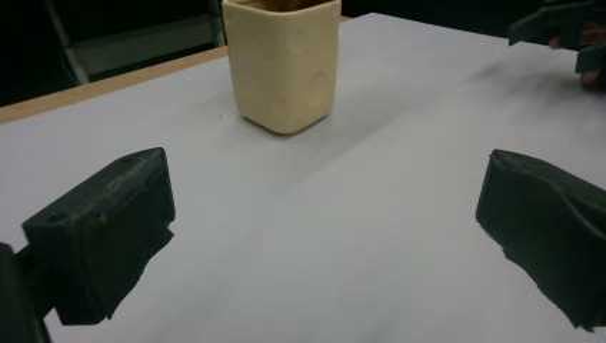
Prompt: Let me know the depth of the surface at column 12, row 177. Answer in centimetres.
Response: 24.8 centimetres.

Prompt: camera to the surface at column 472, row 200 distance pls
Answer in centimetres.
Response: 23.5 centimetres.

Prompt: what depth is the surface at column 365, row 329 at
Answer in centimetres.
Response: 16.0 centimetres.

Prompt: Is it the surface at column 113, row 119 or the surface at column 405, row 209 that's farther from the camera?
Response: The surface at column 113, row 119.

